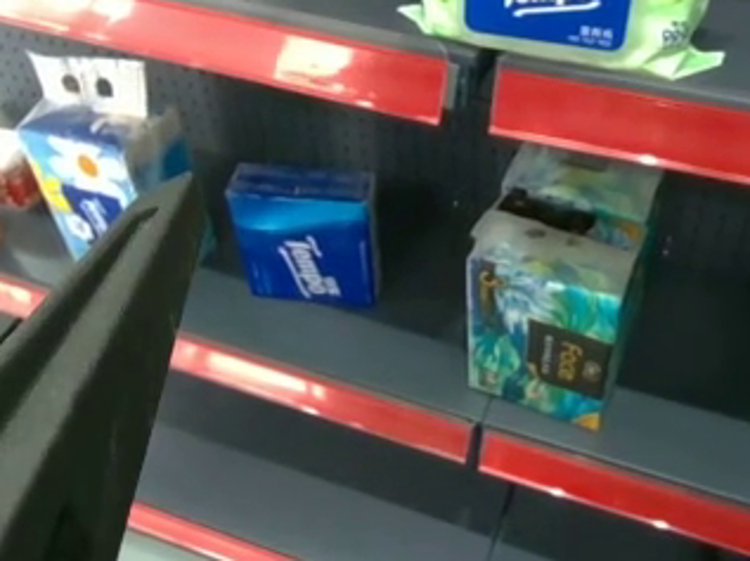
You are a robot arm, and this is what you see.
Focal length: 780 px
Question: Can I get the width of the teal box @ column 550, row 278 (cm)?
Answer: I'd say 13.5cm.

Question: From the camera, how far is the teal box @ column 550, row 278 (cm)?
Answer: Approximately 62.6cm.

